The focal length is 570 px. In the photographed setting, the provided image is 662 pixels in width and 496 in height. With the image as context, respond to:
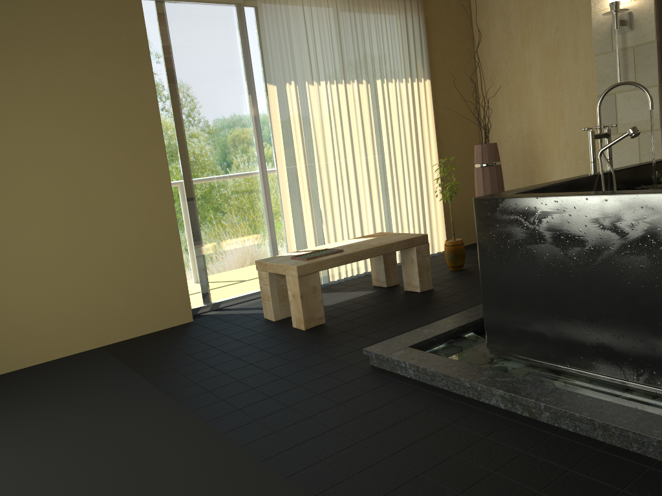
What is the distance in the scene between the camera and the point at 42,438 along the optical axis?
2400mm

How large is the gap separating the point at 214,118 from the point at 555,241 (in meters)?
2.82

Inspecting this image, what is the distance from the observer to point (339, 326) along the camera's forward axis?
3.47 m

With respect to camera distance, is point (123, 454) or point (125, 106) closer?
point (123, 454)

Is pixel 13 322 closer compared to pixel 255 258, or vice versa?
pixel 13 322

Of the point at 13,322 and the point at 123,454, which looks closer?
the point at 123,454

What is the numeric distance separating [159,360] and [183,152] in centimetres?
159

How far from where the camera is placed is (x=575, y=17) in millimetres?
4801

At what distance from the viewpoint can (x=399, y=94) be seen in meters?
5.08

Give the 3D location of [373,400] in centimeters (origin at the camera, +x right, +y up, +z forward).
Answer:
(17, -66, 236)

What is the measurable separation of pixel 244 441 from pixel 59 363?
6.01ft

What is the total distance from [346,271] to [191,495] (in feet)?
10.1

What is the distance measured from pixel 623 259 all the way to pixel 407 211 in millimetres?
3156

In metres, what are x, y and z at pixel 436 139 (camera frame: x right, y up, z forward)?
(1.00, 0.94, 5.41)

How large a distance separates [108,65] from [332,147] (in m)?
1.79

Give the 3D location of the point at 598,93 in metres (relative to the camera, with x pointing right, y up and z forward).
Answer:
(2.07, 1.13, 4.43)

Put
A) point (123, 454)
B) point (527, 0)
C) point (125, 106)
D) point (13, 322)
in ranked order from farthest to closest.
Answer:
point (527, 0), point (125, 106), point (13, 322), point (123, 454)

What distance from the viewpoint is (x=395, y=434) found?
2.05 metres

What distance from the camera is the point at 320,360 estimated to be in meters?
2.91

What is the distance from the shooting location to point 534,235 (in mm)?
2336

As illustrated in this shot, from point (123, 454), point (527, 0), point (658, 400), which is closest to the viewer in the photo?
point (658, 400)

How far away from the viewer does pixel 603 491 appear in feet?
5.18

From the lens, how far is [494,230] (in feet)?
8.18
